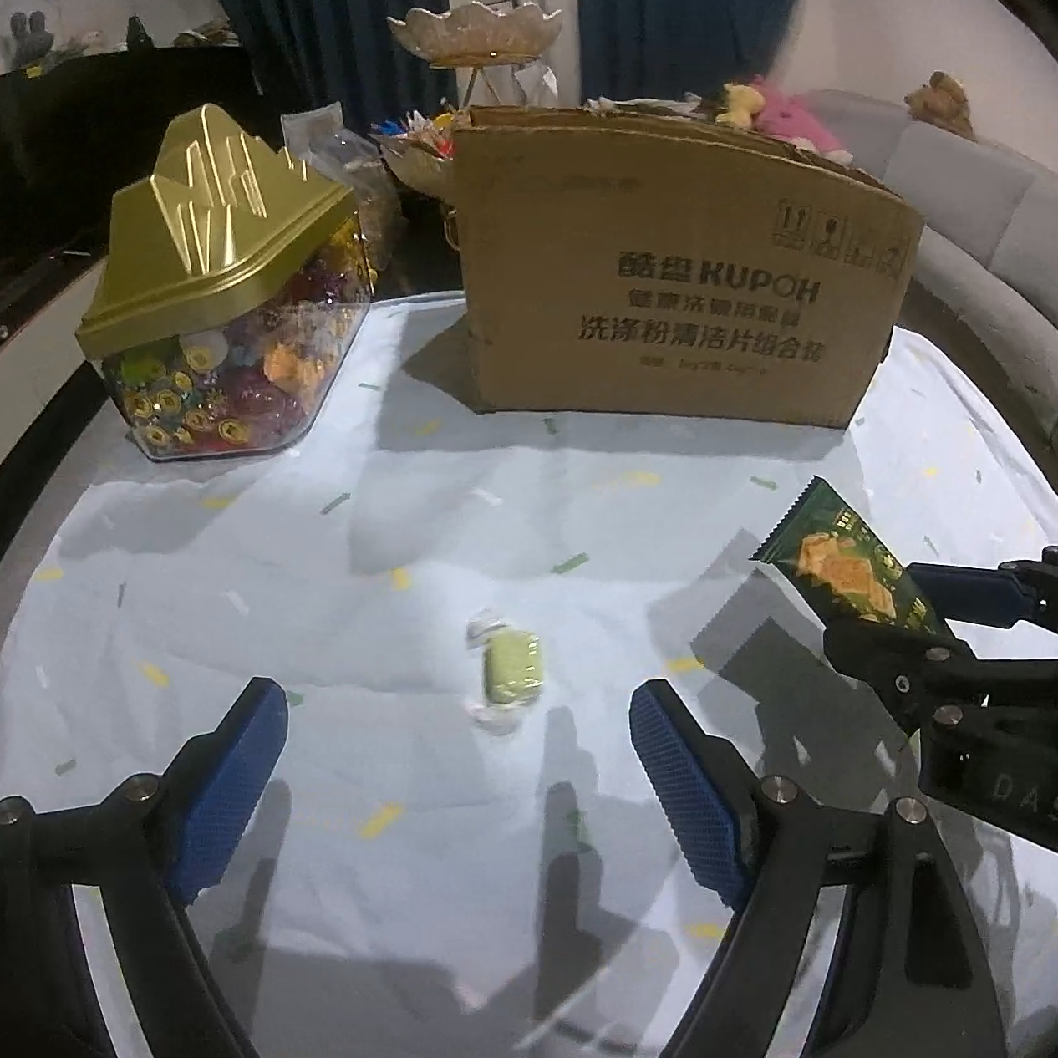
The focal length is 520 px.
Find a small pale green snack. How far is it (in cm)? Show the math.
Pixel: (511, 675)
Opposite edges: (513, 629), (513, 705)
Span in the image = 705 - 629 = 76 px
True span: about 2.6 cm
Depth = focal length * true span / span in the image = 520 * 2.6 / 76 = 17.8 cm
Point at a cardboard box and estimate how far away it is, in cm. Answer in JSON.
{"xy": [651, 264], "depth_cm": 18.6}
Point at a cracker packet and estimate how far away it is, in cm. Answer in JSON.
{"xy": [836, 562], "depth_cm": 13.2}
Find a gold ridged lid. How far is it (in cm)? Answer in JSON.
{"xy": [210, 238], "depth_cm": 19.1}
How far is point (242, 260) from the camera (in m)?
0.193
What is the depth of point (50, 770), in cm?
15.3
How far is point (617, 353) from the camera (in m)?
0.228
